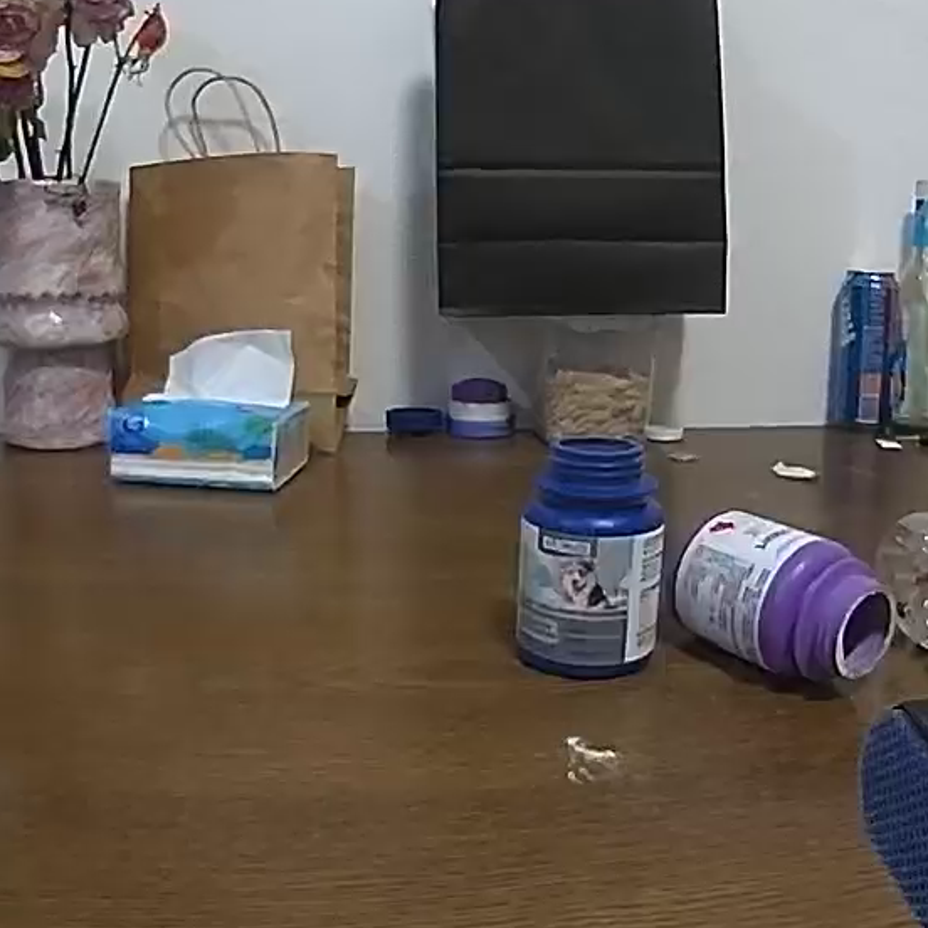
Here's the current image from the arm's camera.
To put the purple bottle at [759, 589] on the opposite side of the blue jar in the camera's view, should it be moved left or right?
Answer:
left
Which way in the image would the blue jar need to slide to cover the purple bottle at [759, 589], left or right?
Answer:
right
